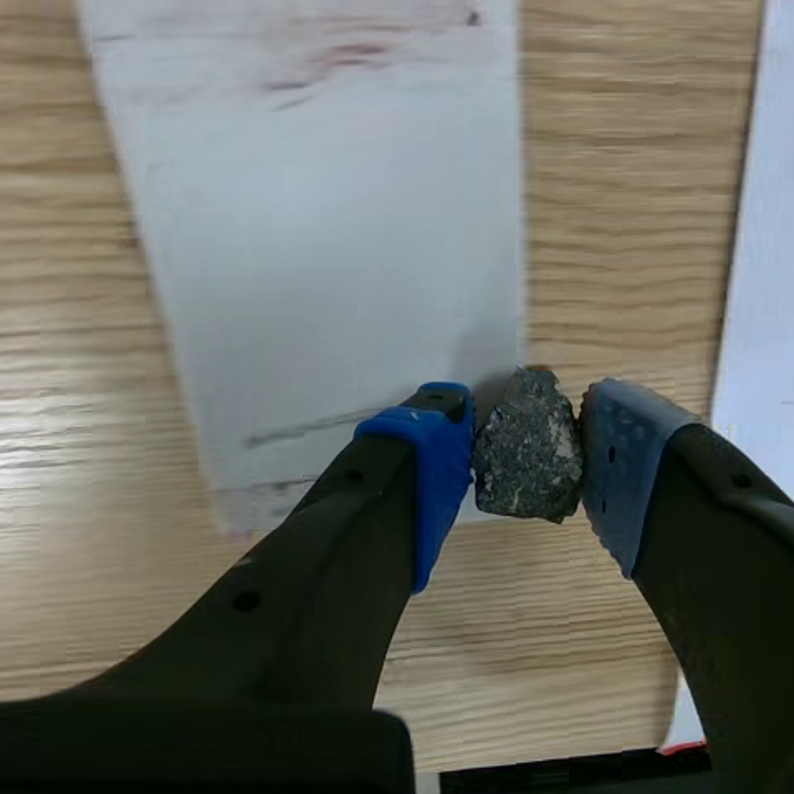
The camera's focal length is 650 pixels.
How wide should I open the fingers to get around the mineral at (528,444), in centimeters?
2.1 centimeters
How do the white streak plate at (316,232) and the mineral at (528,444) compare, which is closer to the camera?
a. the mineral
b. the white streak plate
b
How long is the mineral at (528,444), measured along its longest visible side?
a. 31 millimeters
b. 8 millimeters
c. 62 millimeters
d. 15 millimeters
a
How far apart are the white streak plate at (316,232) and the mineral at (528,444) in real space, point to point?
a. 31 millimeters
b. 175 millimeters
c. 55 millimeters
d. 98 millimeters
c
